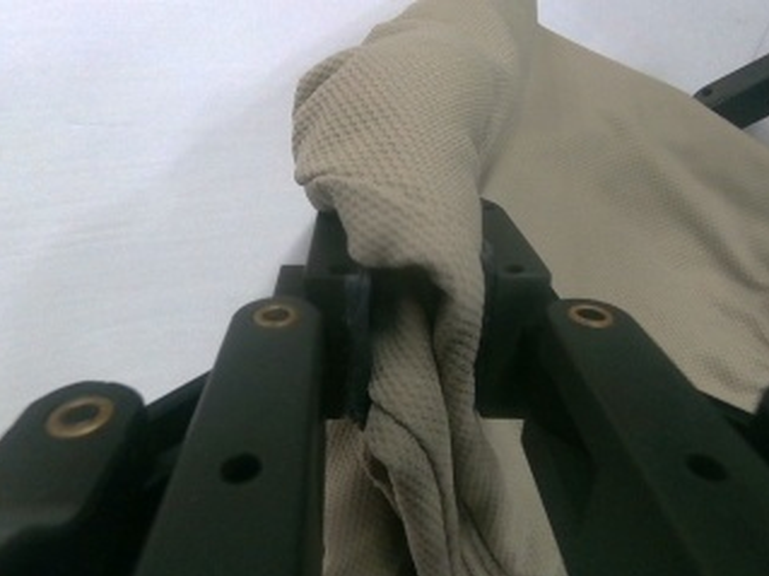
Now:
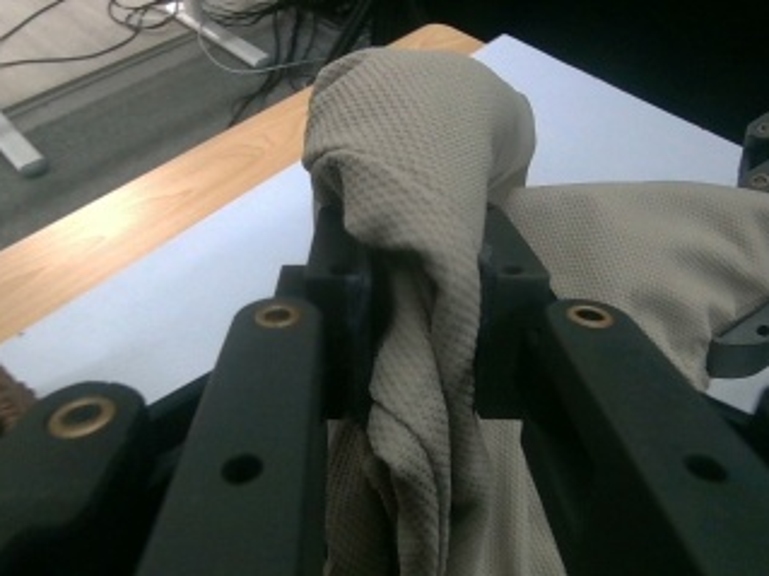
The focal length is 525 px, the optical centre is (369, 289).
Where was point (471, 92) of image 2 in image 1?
moved
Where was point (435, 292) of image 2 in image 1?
moved
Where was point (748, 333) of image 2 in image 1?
moved
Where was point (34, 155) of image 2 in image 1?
out of view
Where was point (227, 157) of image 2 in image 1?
out of view
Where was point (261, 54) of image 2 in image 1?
out of view
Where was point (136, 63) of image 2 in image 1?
out of view
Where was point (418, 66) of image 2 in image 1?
moved
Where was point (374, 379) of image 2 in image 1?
moved
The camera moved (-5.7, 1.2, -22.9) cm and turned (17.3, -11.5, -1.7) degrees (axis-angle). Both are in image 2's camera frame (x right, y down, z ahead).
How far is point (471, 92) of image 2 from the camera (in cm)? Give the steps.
Match in image 1: it moved, so can't triangulate
Depth ≈ 10.3 cm
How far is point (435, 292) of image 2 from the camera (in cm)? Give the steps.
Match in image 1: it moved, so can't triangulate
Depth ≈ 8.7 cm
